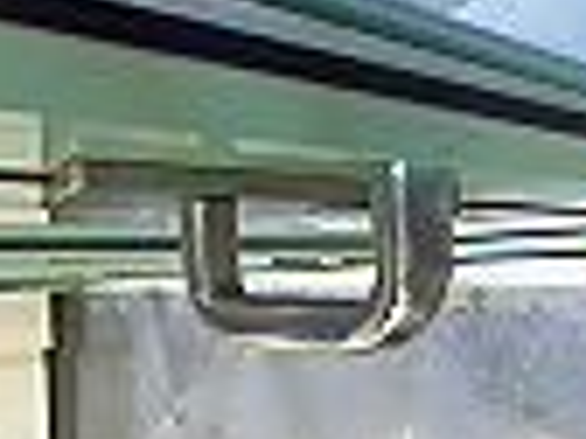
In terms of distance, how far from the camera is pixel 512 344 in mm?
1356

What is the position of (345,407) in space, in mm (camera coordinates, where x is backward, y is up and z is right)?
(-1851, -565, 157)

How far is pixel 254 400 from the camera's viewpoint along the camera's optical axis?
7.549 feet

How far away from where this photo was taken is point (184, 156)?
221mm

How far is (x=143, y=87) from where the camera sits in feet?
0.502

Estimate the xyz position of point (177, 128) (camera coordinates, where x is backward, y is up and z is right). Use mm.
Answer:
(-167, 23, -28)

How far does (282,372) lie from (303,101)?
2.050 m

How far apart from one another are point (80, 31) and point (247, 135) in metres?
0.052

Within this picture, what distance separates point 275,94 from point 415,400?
1.563m

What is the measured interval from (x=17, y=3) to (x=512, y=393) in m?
1.399

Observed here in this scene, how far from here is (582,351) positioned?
1.207m

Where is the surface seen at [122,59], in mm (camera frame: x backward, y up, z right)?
(-145, 35, -36)

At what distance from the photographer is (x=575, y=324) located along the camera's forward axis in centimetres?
122.5

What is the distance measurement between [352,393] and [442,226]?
1.699 meters

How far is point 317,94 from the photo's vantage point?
17.4 centimetres

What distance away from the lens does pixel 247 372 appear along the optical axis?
92.40 inches

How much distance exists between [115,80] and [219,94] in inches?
0.98

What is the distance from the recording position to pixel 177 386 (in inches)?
111.99
